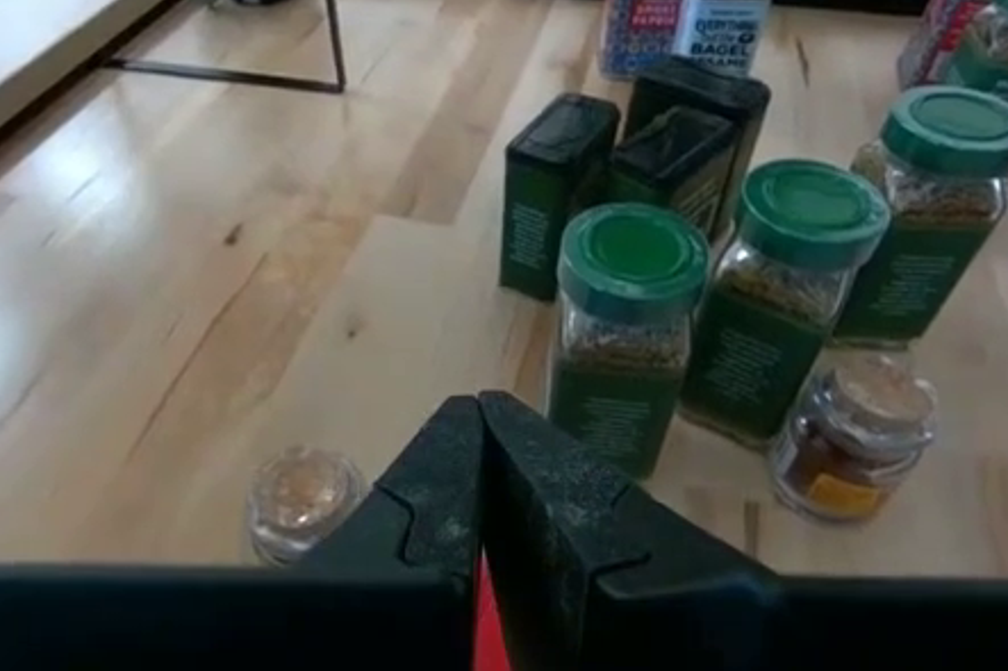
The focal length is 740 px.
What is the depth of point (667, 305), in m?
0.22
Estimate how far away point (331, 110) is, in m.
0.50
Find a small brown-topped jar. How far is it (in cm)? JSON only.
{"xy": [858, 431], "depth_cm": 24.2}
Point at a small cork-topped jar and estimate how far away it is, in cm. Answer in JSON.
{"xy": [308, 494], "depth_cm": 22.8}
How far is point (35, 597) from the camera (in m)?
0.03
